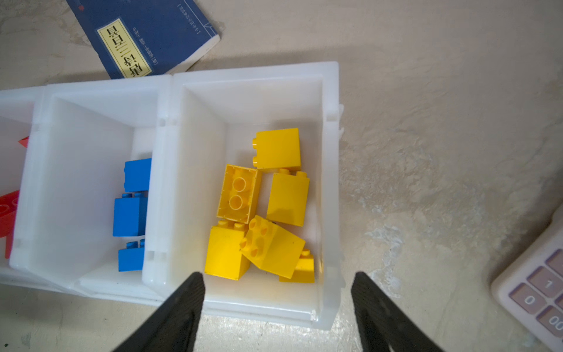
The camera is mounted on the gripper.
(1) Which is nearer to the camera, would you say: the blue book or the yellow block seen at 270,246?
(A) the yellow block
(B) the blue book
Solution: A
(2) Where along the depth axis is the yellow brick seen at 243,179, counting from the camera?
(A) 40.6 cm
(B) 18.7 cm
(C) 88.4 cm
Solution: B
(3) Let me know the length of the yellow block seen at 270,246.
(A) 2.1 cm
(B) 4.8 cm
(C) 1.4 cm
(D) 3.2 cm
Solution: B
